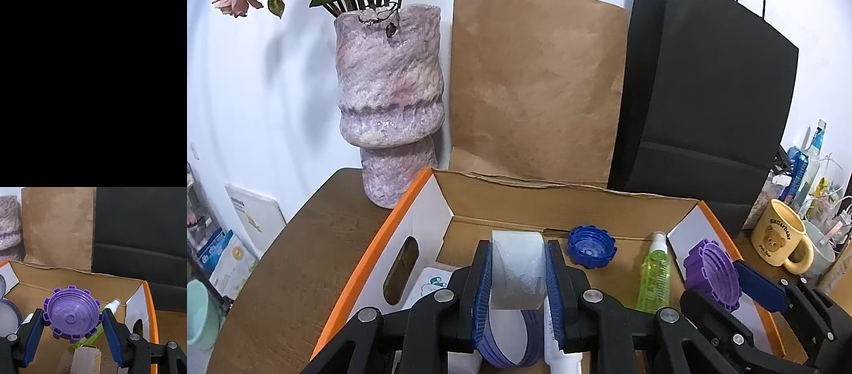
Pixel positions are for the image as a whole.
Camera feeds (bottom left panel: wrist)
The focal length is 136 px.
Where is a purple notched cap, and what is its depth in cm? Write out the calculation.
Position in the image: (72, 314)
Edges: (44, 319), (99, 308)
Apparent size = √((99 - 44)² + (319 - 308)²) = 56 px
Physical size ≈ 5.0 cm
Distance from the camera = focal length · physical size / apparent size = 136 · 5.0 / 56 = 12.1 cm
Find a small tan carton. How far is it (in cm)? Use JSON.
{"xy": [86, 364], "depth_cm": 12.9}
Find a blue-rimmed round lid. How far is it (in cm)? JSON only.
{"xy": [2, 321], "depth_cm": 19.1}
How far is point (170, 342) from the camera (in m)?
0.06
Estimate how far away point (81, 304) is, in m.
0.12
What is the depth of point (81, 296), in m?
0.13
